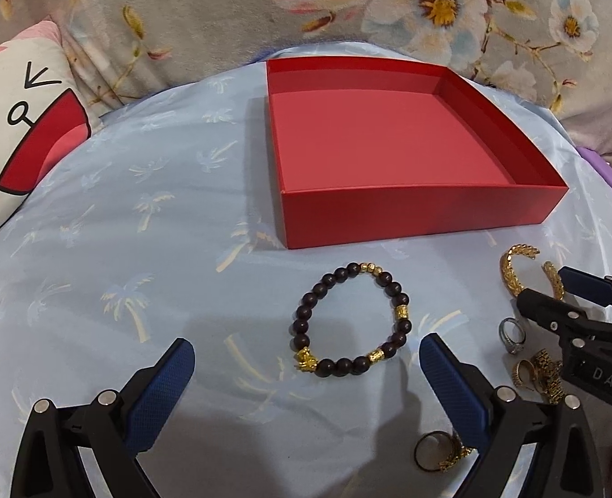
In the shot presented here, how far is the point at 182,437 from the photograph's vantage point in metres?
0.094

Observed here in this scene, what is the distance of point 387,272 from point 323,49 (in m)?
0.368

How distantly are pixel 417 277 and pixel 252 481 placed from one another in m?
0.139

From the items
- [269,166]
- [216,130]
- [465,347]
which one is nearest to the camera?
[465,347]

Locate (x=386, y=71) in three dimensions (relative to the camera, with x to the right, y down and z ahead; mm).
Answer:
(102, -226, 287)

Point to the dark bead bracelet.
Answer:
(348, 320)

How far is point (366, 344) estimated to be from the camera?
0.421 feet

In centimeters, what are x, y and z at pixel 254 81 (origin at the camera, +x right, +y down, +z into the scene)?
(-7.4, -24.1, 33.9)

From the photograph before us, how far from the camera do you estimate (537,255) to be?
0.544ft

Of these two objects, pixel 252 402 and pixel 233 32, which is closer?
pixel 252 402

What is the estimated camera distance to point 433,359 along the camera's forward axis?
95 millimetres

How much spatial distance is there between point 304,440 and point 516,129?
30.9cm

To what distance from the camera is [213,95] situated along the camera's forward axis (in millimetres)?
322

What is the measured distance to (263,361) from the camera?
0.402ft

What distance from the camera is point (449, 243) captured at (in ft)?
0.565

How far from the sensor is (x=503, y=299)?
14.1 centimetres

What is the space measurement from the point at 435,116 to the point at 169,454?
0.384 m

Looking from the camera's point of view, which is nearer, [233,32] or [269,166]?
[269,166]
